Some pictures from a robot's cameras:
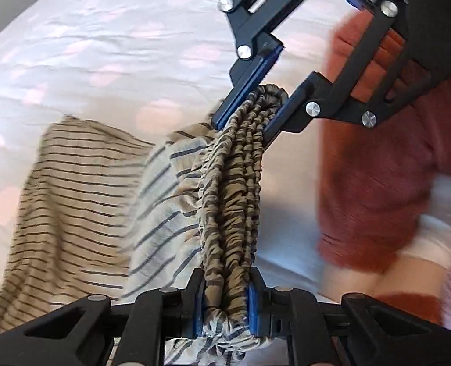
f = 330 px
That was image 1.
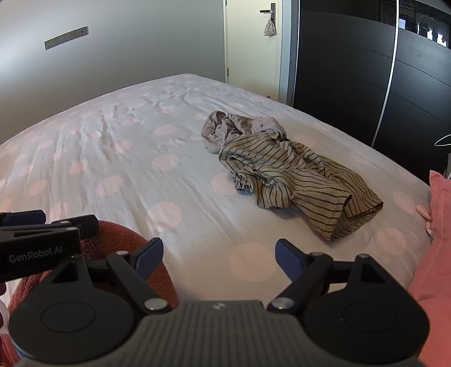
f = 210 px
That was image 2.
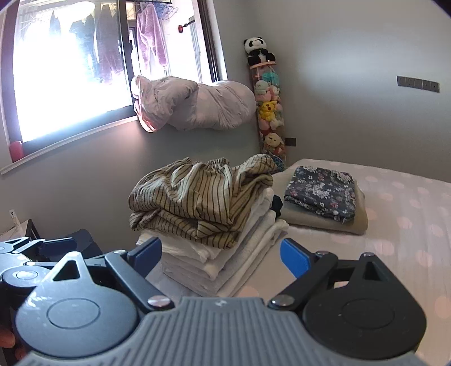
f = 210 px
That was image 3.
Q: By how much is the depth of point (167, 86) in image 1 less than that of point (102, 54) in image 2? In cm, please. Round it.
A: 97
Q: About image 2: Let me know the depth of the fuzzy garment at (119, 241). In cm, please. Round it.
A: 18
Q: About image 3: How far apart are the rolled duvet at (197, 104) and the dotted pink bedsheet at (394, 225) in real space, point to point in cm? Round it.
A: 128
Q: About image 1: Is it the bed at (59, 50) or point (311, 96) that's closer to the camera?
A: point (311, 96)
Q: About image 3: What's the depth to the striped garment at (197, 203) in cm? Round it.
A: 37
